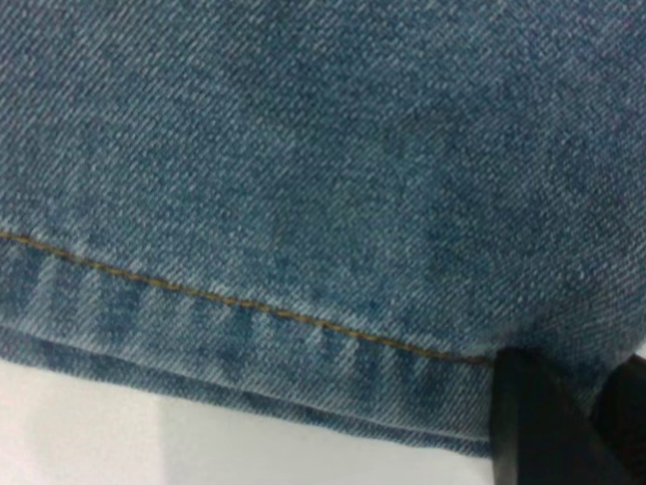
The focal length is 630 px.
estimated depth of the spot at (114, 308) ... 11.8 centimeters.
estimated depth of the spot at (403, 211) ... 11.4 centimeters.
estimated depth of the spot at (208, 51) ... 11.0 centimeters.
estimated depth of the spot at (104, 290) ... 11.9 centimeters.
estimated depth of the spot at (563, 183) ... 11.1 centimeters.
estimated depth of the spot at (86, 123) ... 11.3 centimeters.
distance camera to the spot at (349, 22) ... 10.7 centimeters.
Euclidean the spot at (104, 290)–the spot at (86, 123) ... 3.0 centimeters.
